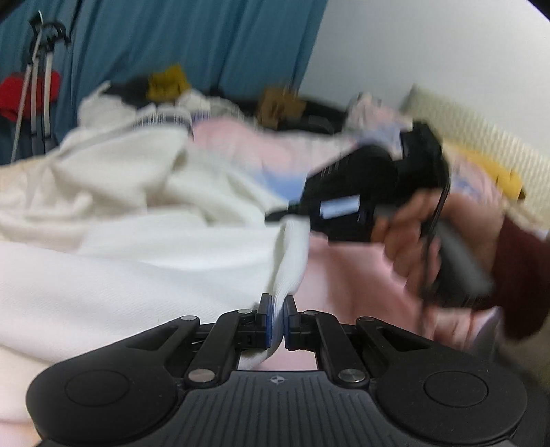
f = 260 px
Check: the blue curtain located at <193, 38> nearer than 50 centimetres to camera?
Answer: no
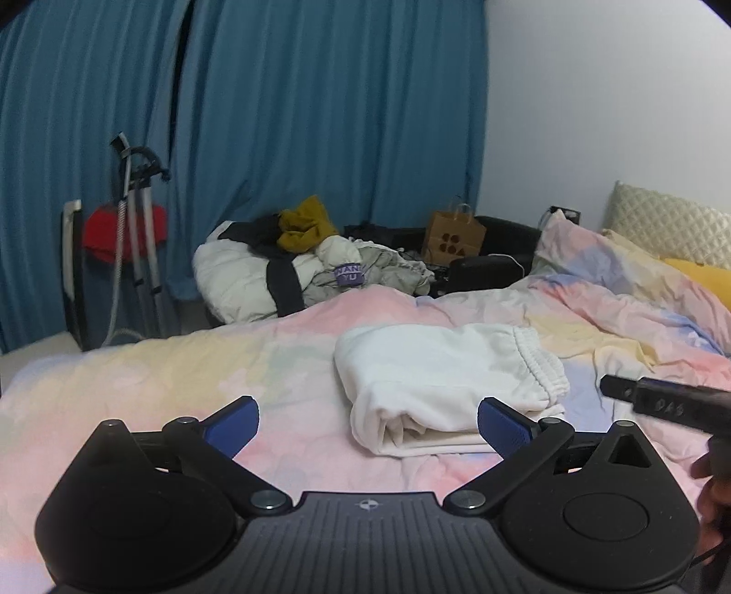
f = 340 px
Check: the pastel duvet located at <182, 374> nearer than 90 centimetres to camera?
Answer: yes
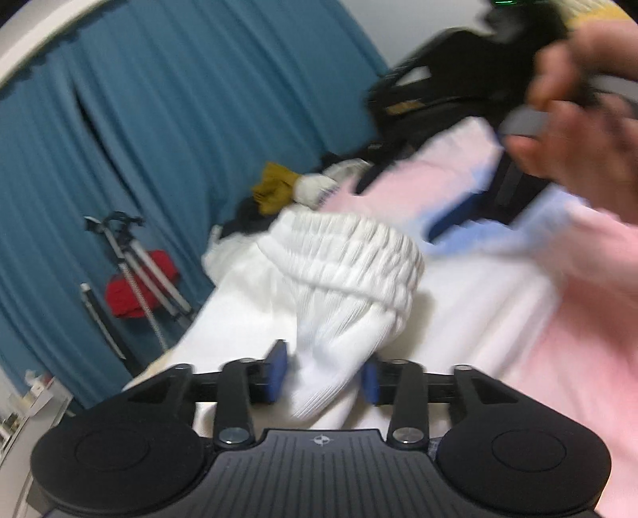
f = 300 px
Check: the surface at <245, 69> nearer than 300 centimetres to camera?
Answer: yes
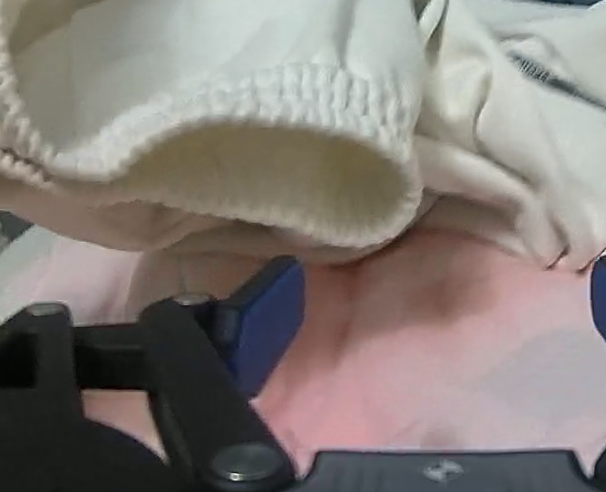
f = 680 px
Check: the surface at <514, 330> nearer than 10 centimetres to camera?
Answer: no
